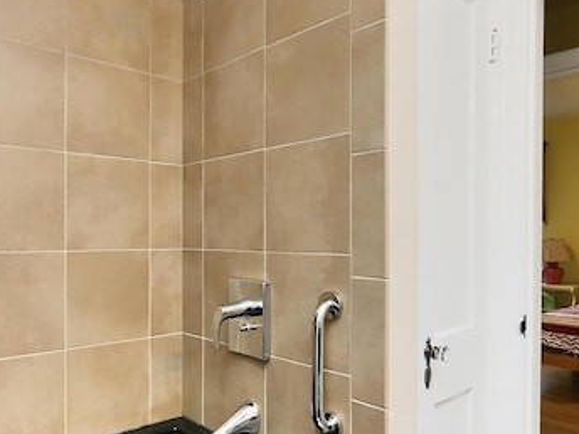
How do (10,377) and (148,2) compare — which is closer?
(10,377)

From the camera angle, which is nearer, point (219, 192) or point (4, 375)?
point (4, 375)

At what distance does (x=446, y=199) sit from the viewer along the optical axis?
1.51 m

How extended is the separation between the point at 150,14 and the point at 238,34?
1.14ft

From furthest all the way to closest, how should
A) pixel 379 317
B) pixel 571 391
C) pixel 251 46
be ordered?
pixel 571 391 → pixel 251 46 → pixel 379 317

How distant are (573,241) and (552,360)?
9.33 feet

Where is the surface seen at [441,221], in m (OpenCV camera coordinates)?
(0.41, 0.02, 1.48)

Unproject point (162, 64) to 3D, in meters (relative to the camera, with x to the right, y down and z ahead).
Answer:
(-0.44, -0.52, 1.77)

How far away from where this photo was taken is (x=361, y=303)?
1.28 m

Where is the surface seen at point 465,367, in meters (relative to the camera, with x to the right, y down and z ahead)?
(0.51, 0.45, 1.58)

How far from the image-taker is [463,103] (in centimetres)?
162

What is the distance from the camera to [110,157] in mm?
1597

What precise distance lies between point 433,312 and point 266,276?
18.2 inches

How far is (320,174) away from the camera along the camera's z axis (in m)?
1.38

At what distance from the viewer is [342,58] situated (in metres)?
1.35

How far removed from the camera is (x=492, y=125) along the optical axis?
1758mm

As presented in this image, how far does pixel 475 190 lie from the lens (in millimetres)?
1657

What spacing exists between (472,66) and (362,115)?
56cm

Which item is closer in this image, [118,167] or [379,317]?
[379,317]

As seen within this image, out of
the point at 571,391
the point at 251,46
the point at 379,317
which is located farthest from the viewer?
the point at 571,391

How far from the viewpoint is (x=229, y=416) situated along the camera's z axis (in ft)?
5.18

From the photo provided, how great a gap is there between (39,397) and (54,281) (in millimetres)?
342

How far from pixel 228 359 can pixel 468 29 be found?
1236 mm
